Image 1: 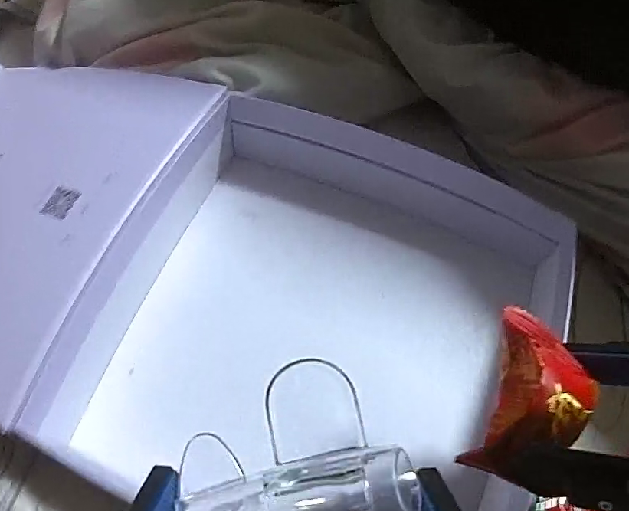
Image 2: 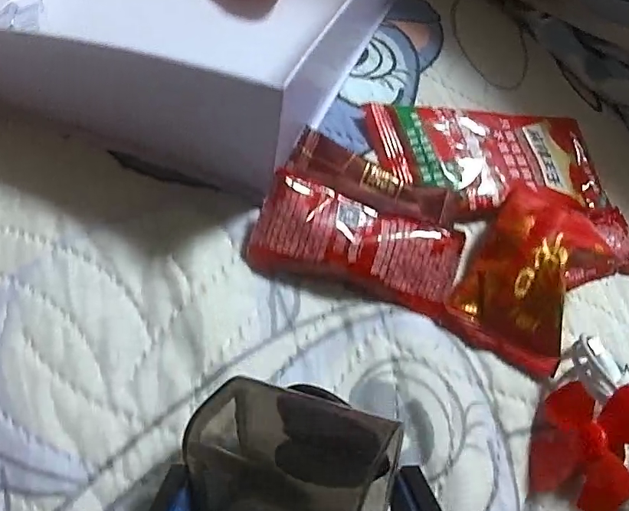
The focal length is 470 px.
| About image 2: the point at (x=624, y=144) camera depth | 0.259 meters. |
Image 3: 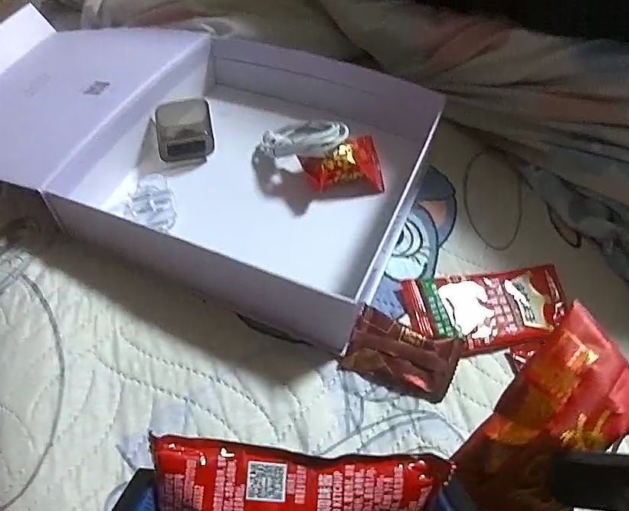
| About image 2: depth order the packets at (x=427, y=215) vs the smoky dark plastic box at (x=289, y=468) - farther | The packets. |
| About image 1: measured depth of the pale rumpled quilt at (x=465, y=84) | 0.289 meters. |
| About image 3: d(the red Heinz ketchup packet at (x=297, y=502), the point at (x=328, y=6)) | 0.471 meters. |
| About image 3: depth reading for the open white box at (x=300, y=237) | 0.332 meters. |
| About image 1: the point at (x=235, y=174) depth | 0.310 meters. |
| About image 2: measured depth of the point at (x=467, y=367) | 0.165 meters. |
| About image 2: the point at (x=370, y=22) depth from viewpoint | 0.220 meters. |
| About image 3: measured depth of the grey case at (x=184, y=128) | 0.355 meters. |
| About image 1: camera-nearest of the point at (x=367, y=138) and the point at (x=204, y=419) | The point at (x=204, y=419). |
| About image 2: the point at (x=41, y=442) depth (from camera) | 0.118 meters. |
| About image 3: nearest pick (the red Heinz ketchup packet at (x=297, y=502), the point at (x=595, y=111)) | The red Heinz ketchup packet at (x=297, y=502). |
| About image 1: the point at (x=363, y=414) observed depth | 0.233 meters. |
